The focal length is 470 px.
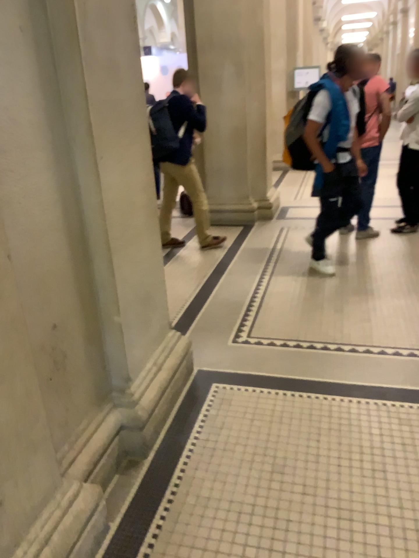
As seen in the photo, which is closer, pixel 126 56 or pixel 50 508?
pixel 50 508

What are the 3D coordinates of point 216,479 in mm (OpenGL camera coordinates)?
(23, -819, -1902)

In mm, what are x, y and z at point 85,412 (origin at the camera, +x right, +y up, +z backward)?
(-498, -536, -1868)

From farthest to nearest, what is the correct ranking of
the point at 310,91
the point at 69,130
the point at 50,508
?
1. the point at 310,91
2. the point at 69,130
3. the point at 50,508

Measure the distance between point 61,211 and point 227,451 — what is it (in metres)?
1.23

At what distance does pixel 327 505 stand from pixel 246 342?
1.29 metres

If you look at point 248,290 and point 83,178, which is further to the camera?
point 248,290

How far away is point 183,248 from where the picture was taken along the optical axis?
4.80 m

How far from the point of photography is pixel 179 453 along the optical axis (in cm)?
206

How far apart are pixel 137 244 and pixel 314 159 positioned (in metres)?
2.07

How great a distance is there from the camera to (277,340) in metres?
2.95

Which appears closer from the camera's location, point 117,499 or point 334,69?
point 117,499

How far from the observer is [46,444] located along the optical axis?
1.47 meters

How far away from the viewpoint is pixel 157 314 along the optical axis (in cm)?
235

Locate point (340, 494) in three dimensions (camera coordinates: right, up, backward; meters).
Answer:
(0.50, -0.83, -1.80)

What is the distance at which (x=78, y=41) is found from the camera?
61.9 inches

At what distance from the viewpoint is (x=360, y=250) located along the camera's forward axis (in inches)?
174

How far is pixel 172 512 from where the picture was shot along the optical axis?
1.77 metres

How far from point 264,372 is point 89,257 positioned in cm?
126

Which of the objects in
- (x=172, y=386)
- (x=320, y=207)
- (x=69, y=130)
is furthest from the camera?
(x=320, y=207)

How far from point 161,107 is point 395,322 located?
275cm

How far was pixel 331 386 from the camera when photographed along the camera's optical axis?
2471mm

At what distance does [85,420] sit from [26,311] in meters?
0.63
